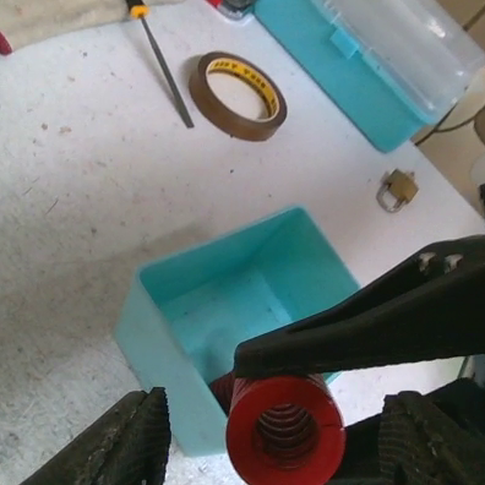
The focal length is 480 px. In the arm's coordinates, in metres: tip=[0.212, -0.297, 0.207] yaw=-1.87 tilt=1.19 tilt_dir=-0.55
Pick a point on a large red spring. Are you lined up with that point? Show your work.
Large red spring: at (285, 431)
Spot straight below the gripper: (249, 436)
Error right in the image ≈ 0.010 m
Error up in the image ≈ 0.003 m
Image right, in the arm's axes = (cos(yaw), sin(yaw)) = (cos(-1.87), sin(-1.87)) = (-0.295, -0.956)
Image up, in the arm's axes = (-sin(yaw), cos(yaw)) = (0.956, -0.295)
Move = error right · image right + error up · image up = 0.010 · (-0.295, -0.956) + 0.003 · (0.956, -0.295) = (0.000, -0.010) m
Target = tip + move = (0.212, -0.297) + (0.000, -0.010) = (0.212, -0.307) m
Length of the move = √(0.000² + (-0.010)²) = 0.010 m
Lined up (within 0.02 m)? 0.010 < 0.02, so yes
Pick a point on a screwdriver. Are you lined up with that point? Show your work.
Screwdriver: at (153, 37)
Spot straight below the gripper: (249, 436)
Error right in the image ≈ -0.037 m
Error up in the image ≈ 0.410 m
Image right, in the arm's axes = (cos(yaw), sin(yaw)) = (cos(-1.87), sin(-1.87)) = (-0.295, -0.956)
Image up, in the arm's axes = (-sin(yaw), cos(yaw)) = (0.956, -0.295)
Move = error right · image right + error up · image up = -0.037 · (-0.295, -0.956) + 0.410 · (0.956, -0.295) = (0.403, -0.086) m
Target = tip + move = (0.212, -0.297) + (0.403, -0.086) = (0.615, -0.383) m
Length of the move = √(0.403² + (-0.086)²) = 0.412 m
Lined up (within 0.02 m)? 0.412 ≥ 0.02, so no
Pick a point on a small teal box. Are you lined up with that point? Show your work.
Small teal box: at (233, 306)
Spot straight below the gripper: (249, 436)
Error right in the image ≈ 0.074 m (measured in the arm's xy plane; from this camera angle, the point appears left of the landing spot)
Error up in the image ≈ 0.151 m
Image right, in the arm's axes = (cos(yaw), sin(yaw)) = (cos(-1.87), sin(-1.87)) = (-0.295, -0.956)
Image up, in the arm's axes = (-sin(yaw), cos(yaw)) = (0.956, -0.295)
Move = error right · image right + error up · image up = 0.074 · (-0.295, -0.956) + 0.151 · (0.956, -0.295) = (0.123, -0.115) m
Target = tip + move = (0.212, -0.297) + (0.123, -0.115) = (0.335, -0.412) m
Length of the move = √(0.123² + (-0.115)²) = 0.168 m
Lined up (within 0.02 m)? 0.168 ≥ 0.02, so no
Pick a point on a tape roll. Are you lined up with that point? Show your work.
Tape roll: at (234, 94)
Spot straight below the gripper: (249, 436)
Error right in the image ≈ 0.051 m (measured in the arm's xy plane; from this camera angle, the point appears left of the landing spot)
Error up in the image ≈ 0.383 m
Image right, in the arm's axes = (cos(yaw), sin(yaw)) = (cos(-1.87), sin(-1.87)) = (-0.295, -0.956)
Image up, in the arm's axes = (-sin(yaw), cos(yaw)) = (0.956, -0.295)
Move = error right · image right + error up · image up = 0.051 · (-0.295, -0.956) + 0.383 · (0.956, -0.295) = (0.351, -0.162) m
Target = tip + move = (0.212, -0.297) + (0.351, -0.162) = (0.563, -0.459) m
Length of the move = √(0.351² + (-0.162)²) = 0.387 m
Lined up (within 0.02 m)? 0.387 ≥ 0.02, so no
